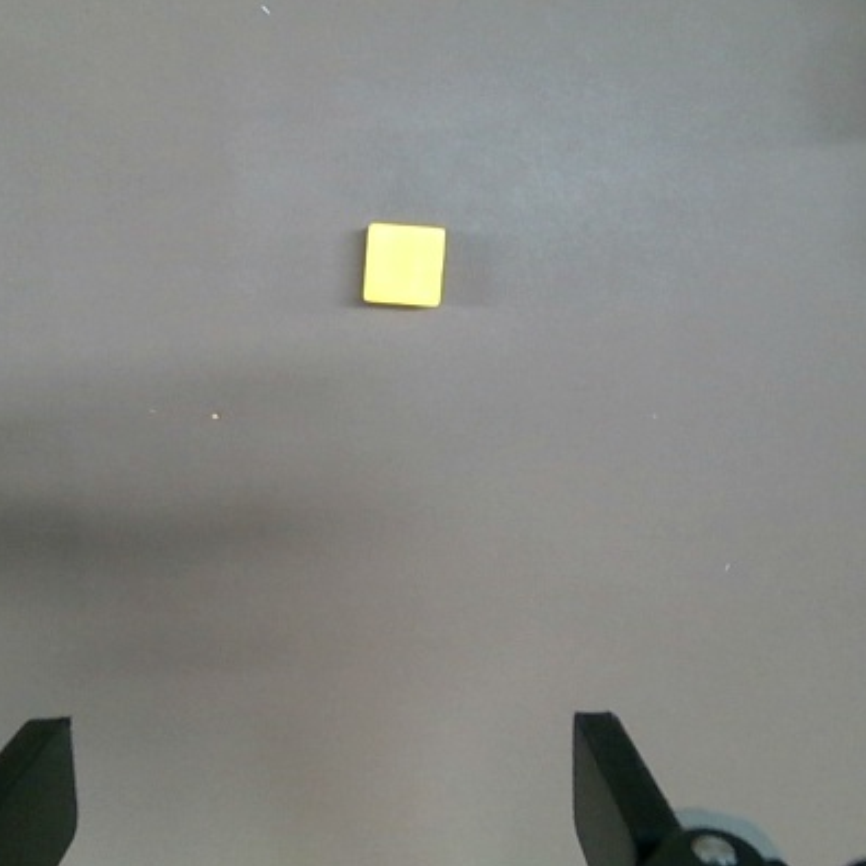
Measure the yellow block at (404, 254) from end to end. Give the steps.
Physical size: about 4.9 cm
Edges: (402, 303), (406, 226)
Size in the image = sqrt((406 - 402)^2 + (303 - 226)^2) = 77 px
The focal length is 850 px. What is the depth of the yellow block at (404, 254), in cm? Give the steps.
Depth = focal length * physical size / size in the image = 850 * 4.9 / 77 = 54.1 cm
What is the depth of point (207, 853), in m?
0.68
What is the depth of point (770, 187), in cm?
57.3
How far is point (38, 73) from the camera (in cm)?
56.1
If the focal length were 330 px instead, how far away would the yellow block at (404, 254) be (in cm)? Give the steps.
Depth = focal length * physical size / size in the image = 330 * 4.9 / 77 = 21.0 cm
